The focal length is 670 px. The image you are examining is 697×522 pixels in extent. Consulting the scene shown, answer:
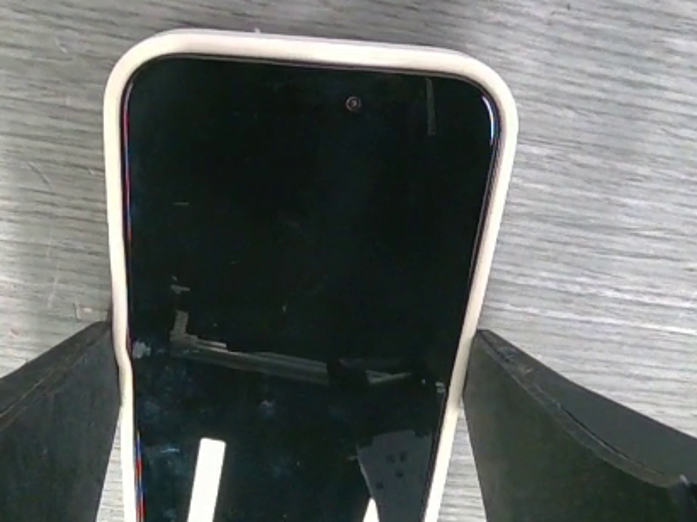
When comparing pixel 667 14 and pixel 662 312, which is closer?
pixel 667 14

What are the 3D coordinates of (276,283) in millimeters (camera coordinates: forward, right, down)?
(136, -15, 5)

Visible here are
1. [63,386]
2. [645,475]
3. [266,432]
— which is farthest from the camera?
[266,432]

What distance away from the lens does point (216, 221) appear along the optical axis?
0.425 feet

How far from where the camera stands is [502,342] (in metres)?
0.133

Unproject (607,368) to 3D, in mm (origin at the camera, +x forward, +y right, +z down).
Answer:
(166, 63, 26)

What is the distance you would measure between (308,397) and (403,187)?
0.170ft

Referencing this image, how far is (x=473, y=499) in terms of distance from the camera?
181 mm

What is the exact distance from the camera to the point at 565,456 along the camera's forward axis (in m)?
0.091

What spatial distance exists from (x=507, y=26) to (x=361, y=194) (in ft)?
0.138

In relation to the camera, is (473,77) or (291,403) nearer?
(473,77)

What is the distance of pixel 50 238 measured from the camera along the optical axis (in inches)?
5.37

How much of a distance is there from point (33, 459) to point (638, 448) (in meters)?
0.083

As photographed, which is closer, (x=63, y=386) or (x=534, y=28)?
(x=63, y=386)

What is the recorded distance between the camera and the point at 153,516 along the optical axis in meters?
0.160

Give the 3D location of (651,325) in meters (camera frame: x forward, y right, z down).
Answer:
(0.162, 0.072, 0.015)

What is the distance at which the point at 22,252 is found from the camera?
13.7 cm

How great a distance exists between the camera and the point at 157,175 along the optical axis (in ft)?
0.409

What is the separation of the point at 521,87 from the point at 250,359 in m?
0.079

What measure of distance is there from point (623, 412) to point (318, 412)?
7.1 centimetres

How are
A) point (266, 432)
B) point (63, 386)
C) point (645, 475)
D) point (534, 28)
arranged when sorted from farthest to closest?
point (266, 432), point (534, 28), point (63, 386), point (645, 475)

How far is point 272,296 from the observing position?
0.451 ft

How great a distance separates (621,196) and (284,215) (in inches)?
2.88
